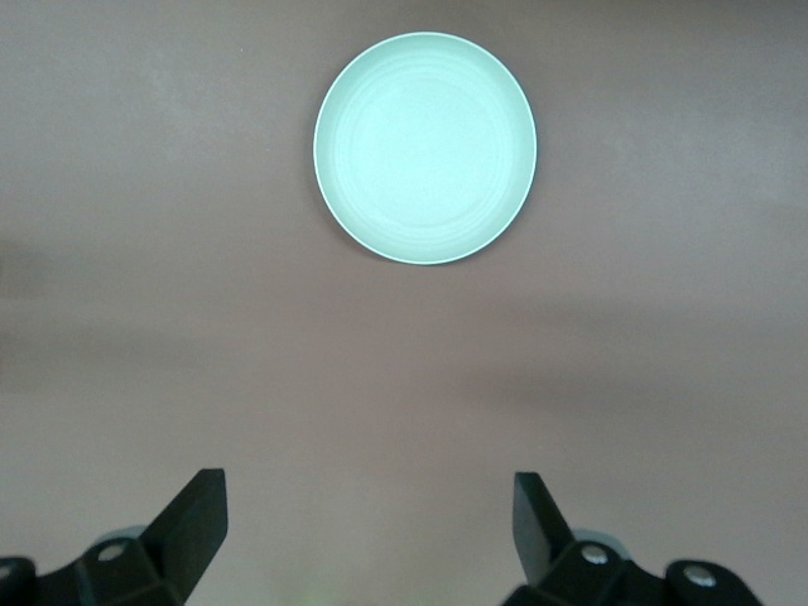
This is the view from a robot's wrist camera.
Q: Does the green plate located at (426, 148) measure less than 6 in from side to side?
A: Nope.
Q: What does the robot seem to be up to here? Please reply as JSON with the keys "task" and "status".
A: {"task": "possibly approaching a plate on a flat surface", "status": "gripper open, nothing held"}
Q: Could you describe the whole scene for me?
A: A round, pale mint-green plate sits on a plain greyish-beige surface with soft shadows across it. Two black gripper fingers reach in from the bottom corners, spread apart with nothing between them.
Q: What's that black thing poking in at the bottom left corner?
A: It's one of the gripper's fingers.
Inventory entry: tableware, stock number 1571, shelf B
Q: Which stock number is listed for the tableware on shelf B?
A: Stock number 1571
